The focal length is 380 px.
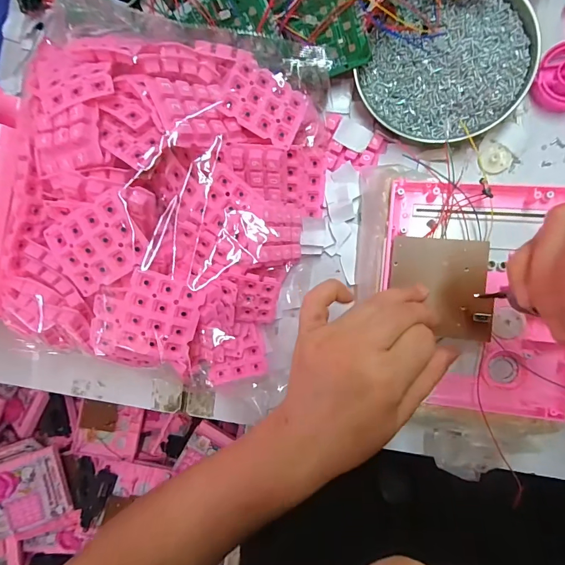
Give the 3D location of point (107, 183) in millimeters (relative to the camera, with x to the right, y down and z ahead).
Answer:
(-117, -66, 262)

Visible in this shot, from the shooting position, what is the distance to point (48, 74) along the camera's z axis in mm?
269

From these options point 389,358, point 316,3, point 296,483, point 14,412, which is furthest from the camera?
point 14,412

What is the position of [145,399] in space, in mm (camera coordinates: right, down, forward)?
(-123, 106, 345)

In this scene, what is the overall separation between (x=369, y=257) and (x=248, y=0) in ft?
0.72

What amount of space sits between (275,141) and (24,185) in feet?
0.58

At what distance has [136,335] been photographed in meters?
0.27

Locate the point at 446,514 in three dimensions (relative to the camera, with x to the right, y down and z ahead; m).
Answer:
(0.141, 0.198, 0.308)

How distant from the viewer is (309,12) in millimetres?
292

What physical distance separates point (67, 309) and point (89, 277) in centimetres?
3.0

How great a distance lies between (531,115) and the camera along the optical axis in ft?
0.97

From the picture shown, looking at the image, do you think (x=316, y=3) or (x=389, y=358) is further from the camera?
(x=316, y=3)

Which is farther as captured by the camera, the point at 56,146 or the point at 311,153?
the point at 311,153

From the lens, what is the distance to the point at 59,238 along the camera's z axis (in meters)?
0.26

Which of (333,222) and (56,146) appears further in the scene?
(333,222)

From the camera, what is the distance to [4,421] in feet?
2.80

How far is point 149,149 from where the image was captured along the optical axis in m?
0.26

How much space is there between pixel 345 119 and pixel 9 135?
252 mm

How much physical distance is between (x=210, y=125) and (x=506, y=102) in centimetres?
22.5

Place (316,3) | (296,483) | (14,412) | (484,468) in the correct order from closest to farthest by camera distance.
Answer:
(296,483), (484,468), (316,3), (14,412)

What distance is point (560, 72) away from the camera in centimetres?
28.1

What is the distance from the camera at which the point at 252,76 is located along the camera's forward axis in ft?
0.92

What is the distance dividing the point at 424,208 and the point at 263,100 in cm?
14.5
